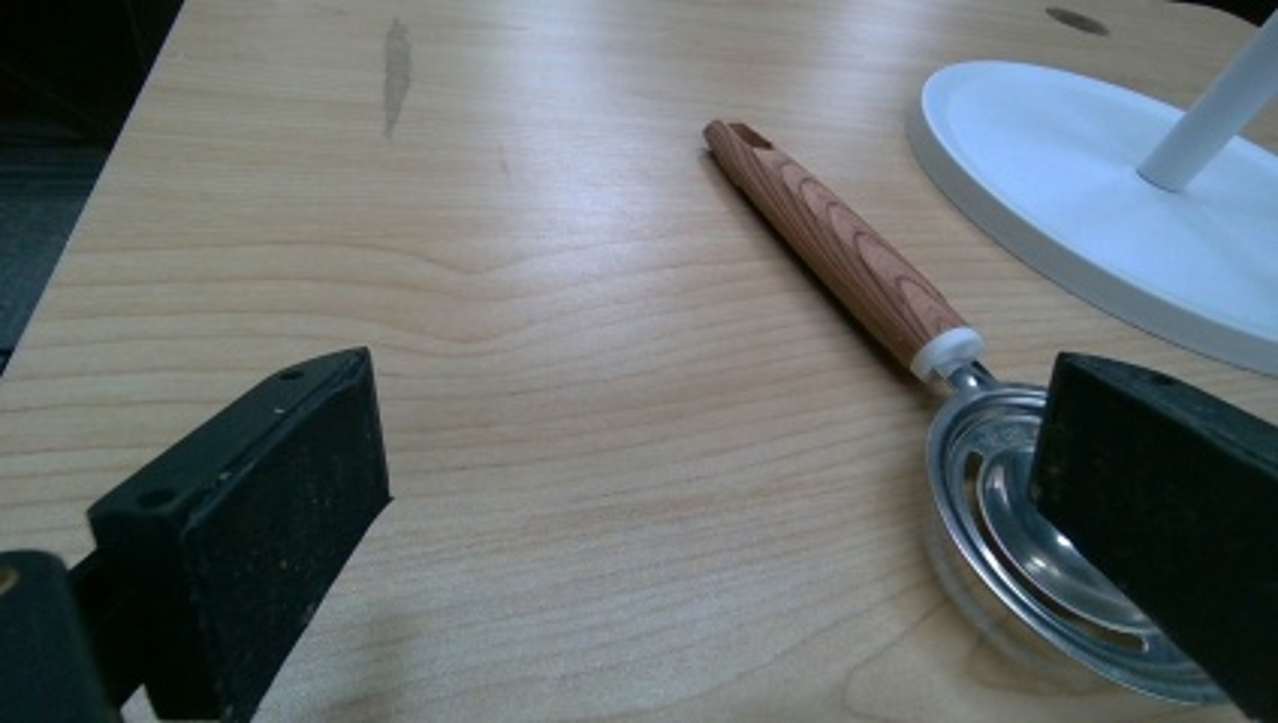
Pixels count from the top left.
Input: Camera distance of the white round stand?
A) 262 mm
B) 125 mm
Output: A
